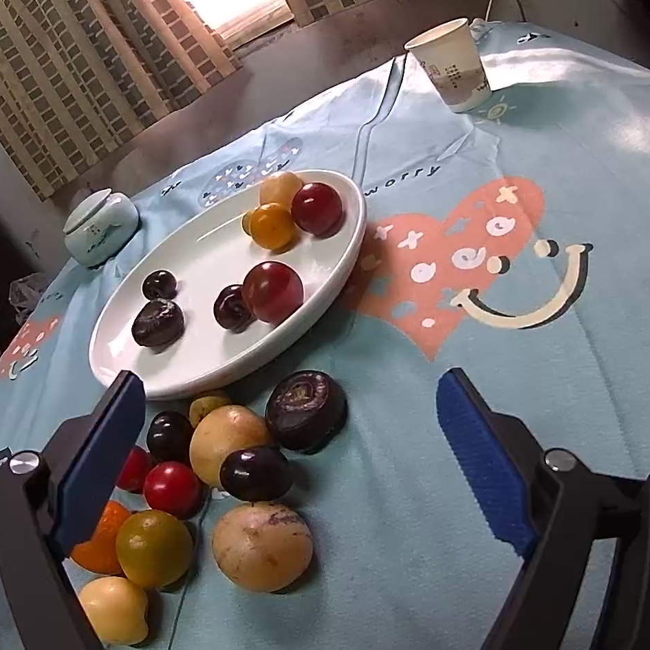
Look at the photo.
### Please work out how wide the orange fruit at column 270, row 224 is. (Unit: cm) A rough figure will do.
Approx. 4 centimetres

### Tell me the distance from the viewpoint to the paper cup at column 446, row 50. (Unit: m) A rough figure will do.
Approx. 0.35 metres

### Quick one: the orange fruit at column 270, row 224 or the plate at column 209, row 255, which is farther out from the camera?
The plate

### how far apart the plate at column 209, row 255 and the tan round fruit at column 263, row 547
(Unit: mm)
Approx. 314 millimetres

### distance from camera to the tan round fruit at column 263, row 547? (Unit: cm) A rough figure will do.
Approx. 14 centimetres

